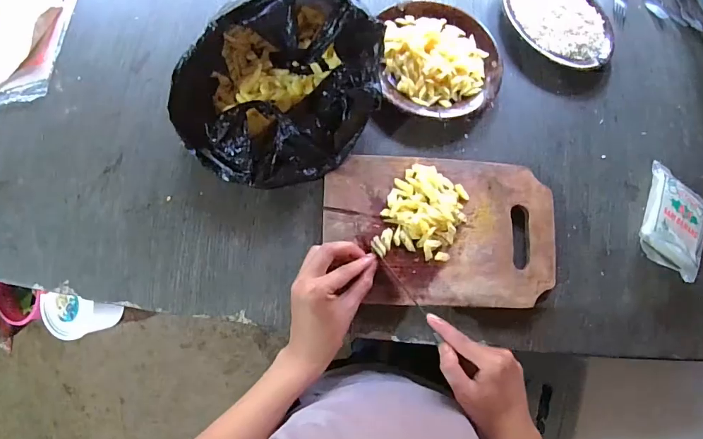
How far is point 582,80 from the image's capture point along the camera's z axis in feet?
1.888

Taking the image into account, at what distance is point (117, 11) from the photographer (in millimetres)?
604

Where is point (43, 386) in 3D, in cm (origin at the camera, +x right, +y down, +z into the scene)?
(-126.5, 66.7, 135.9)

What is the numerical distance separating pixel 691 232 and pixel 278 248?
0.594 m

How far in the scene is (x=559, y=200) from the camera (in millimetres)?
536

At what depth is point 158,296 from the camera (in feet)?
1.735

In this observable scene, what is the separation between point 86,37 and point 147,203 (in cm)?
34.6

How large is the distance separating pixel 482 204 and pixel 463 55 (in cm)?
20.3

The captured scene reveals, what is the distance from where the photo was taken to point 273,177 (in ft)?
1.694

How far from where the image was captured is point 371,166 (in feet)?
1.744

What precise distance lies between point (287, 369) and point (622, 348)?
0.472 meters

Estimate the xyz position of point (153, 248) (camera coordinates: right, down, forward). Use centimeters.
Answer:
(-26.4, 3.4, 53.9)

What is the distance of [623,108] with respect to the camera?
0.566m

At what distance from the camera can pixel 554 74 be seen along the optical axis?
57.6 centimetres

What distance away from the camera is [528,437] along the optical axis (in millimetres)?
387

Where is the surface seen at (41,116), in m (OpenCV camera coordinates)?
(-0.501, -0.188, 0.570)

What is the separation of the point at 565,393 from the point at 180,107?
0.735 m

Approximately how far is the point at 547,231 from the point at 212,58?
0.484 metres
